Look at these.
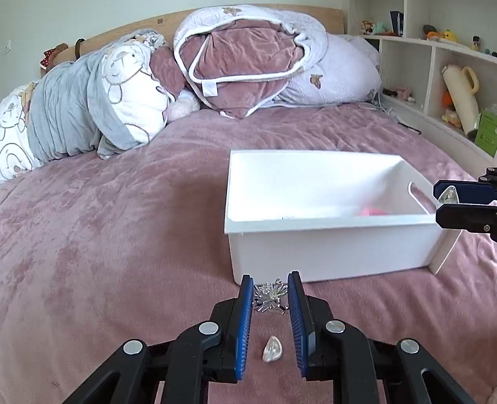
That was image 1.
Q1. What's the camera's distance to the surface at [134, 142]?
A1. About 660 mm.

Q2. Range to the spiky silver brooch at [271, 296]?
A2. About 119 mm.

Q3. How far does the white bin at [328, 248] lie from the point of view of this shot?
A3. It's roughly 240 mm from the lens.

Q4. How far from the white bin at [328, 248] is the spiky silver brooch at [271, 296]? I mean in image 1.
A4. I get 140 mm.

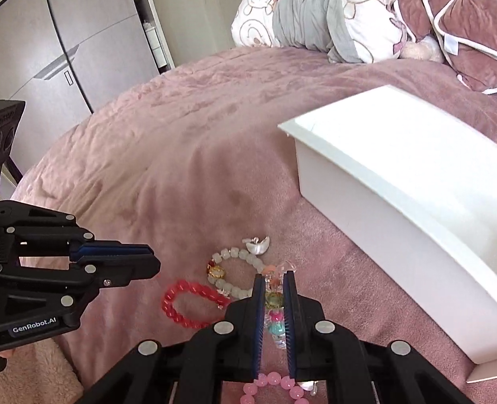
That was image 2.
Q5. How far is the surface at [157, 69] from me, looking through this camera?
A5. I'd say 1960 mm.

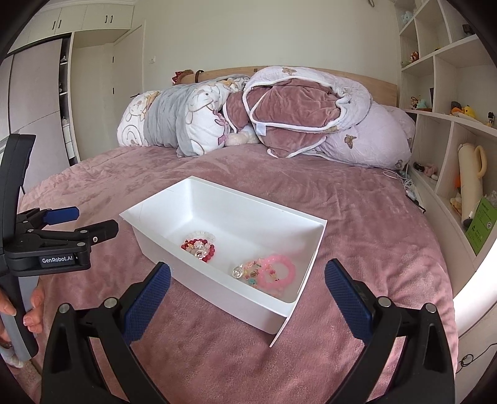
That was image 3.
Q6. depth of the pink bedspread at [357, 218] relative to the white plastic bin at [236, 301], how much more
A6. The pink bedspread at [357, 218] sits 244 mm further back.

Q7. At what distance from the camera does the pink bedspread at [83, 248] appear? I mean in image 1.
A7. 311 mm from the camera.

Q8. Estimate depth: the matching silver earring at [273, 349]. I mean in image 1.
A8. About 209 mm from the camera.

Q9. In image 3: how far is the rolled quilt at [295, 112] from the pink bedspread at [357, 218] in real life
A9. Somewhere around 517 mm.

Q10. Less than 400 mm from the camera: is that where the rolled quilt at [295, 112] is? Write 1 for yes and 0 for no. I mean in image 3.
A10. 0

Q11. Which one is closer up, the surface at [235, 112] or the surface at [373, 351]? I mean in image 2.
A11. The surface at [373, 351], I think.

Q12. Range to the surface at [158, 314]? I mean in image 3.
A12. Roughly 230 mm from the viewpoint.

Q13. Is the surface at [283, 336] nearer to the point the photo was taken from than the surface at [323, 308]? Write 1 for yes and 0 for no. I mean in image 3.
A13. 1

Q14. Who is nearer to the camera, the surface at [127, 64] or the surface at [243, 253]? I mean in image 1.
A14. The surface at [243, 253], I think.

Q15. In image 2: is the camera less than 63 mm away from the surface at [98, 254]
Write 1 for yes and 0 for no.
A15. 0

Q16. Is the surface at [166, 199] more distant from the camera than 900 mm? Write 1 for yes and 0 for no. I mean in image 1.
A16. 0

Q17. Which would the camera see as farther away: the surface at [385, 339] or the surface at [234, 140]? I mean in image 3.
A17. The surface at [234, 140].

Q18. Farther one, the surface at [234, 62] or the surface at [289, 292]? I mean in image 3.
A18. Farther: the surface at [234, 62]

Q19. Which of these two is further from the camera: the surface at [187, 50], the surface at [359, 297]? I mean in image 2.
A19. The surface at [187, 50] is farther.

